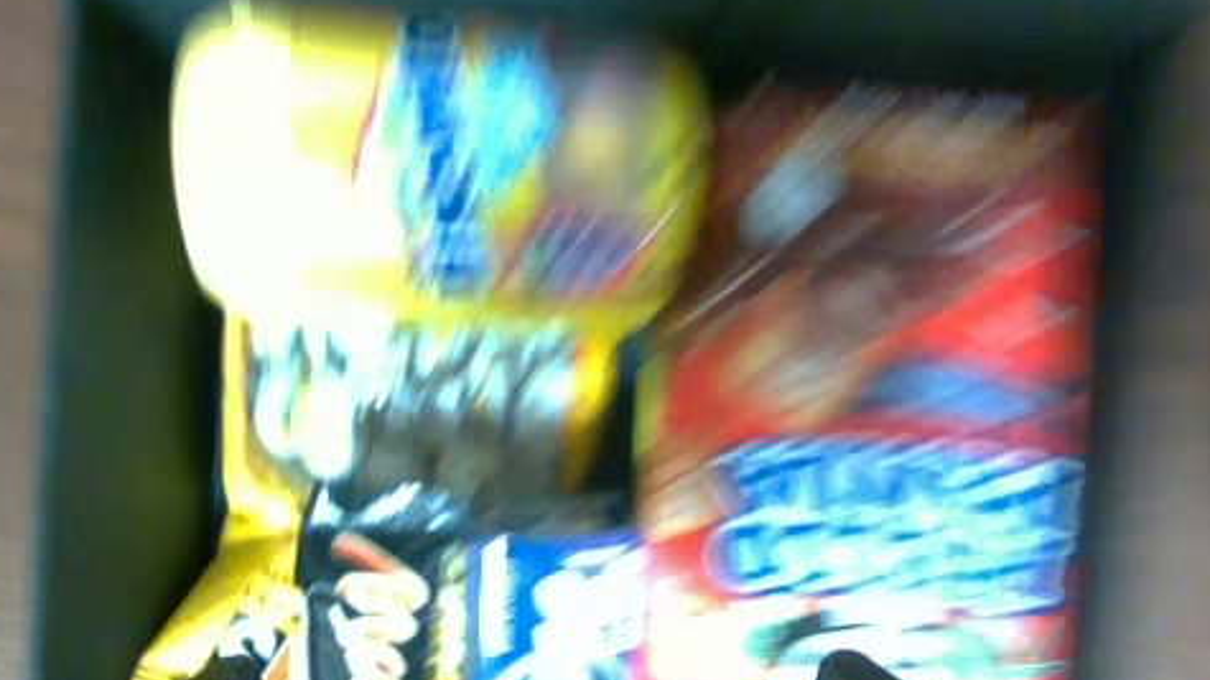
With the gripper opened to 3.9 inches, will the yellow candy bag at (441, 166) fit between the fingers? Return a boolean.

True

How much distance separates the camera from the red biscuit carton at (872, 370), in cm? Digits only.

14.3

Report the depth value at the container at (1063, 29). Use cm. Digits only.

14.0

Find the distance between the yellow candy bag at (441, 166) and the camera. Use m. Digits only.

0.142

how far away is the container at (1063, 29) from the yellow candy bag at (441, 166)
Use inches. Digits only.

4.3

